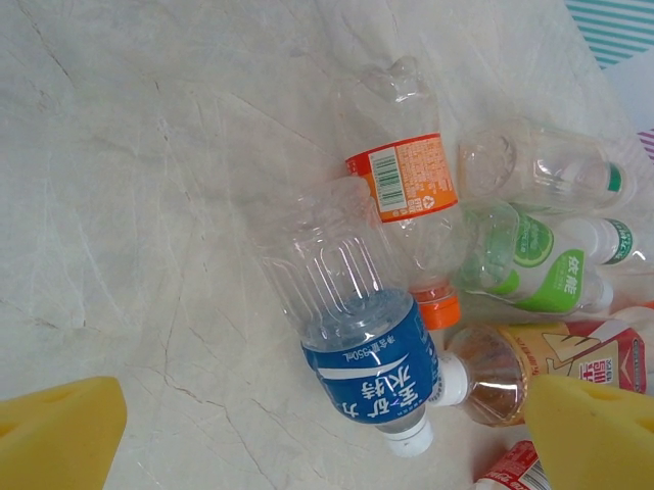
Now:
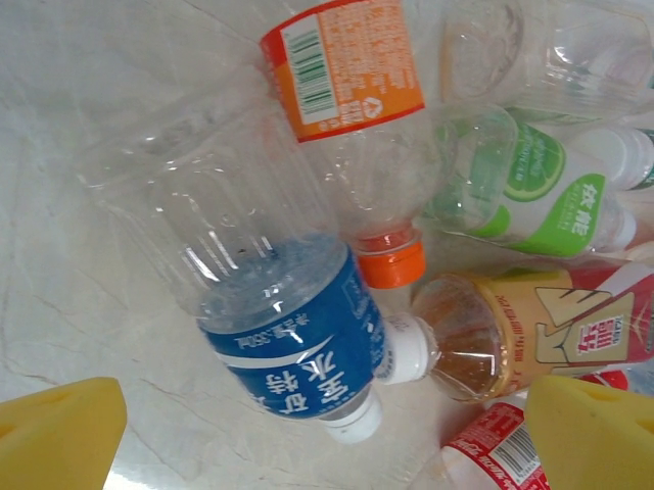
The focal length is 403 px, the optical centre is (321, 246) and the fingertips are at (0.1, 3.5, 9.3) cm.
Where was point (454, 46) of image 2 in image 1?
[466, 161]
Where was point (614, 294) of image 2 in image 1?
[602, 340]
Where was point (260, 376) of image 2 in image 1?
[357, 384]
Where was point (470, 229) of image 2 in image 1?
[490, 287]
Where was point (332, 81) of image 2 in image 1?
[403, 185]
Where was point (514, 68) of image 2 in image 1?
[512, 177]
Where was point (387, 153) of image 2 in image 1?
[436, 231]
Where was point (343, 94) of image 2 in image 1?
[410, 193]
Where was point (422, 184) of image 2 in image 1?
[457, 253]
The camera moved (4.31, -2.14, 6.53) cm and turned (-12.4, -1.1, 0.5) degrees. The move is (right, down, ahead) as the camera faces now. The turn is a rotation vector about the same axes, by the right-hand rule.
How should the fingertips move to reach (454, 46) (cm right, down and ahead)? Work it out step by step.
In image 1: (466, 161)
Lens distortion: small
With the camera's turn undone = (466, 161) rotated by (12.4, 1.1, -0.5) degrees = (485, 61)
Disparity in x = 485 - 454 = 31 px
Pixels from centre = 485 - 321 = 164 px
Depth = (focal length * move right - pixels from centre * move ahead) / disparity = (403 * 4.31 - 164 * 6.53) / 31 = (1736.93 - 1070.92) / 31 = 666.01 / 31 = 21.5 cm
Right of the camera ≈ 7.2 cm
Down from the camera ≈ -10.8 cm
Offset = (right, down, depth) - fingertips = (7.2, -10.8, 21.5) - (0.1, 3.5, 9.3) = (7.1, -14.3, 12.2) cm
Between the fingers? no
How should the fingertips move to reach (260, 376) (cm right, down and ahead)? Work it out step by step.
In image 1: (357, 384)
Lens distortion: small
With the camera's turn undone = (357, 384) rotated by (12.4, 1.1, -0.5) degrees = (364, 292)
Disparity in x = 364 - 260 = 104 px
Pixels from centre = 364 - 321 = 43 px
Depth = (focal length * move right - pixels from centre * move ahead) / disparity = (403 * 4.31 - 43 * 6.53) / 104 = (1736.93 - 280.79) / 104 = 1456.14 / 104 = 14.0 cm
Right of the camera = (x - centre x) * depth / focal length = (260 - 321) * 14.0 / 403 = -2.1 cm
Down from the camera = (y - centre y) * depth / focal length = (376 - 246) * 14.0 / 403 = 4.5 cm
Offset = (right, down, depth) - fingertips = (-2.1, 4.5, 14.0) - (0.1, 3.5, 9.3) = (-2.2, 1.0, 4.7) cm
Between the fingers? no
